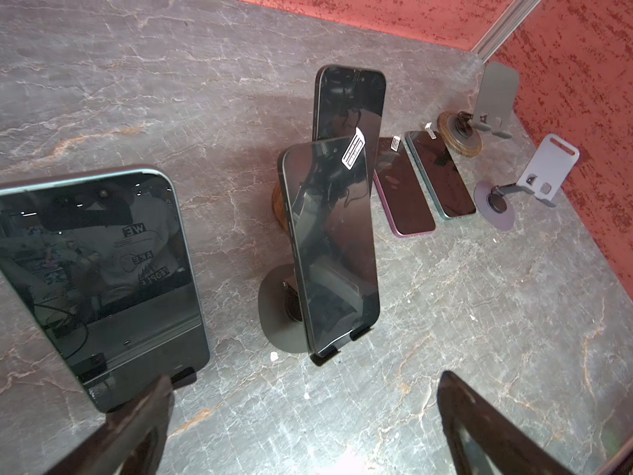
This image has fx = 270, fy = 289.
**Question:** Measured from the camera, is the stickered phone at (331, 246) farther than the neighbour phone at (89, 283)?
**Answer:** yes

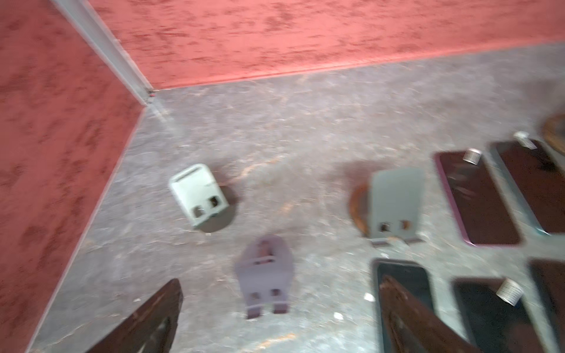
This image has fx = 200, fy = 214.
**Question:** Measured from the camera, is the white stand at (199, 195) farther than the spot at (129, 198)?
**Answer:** no

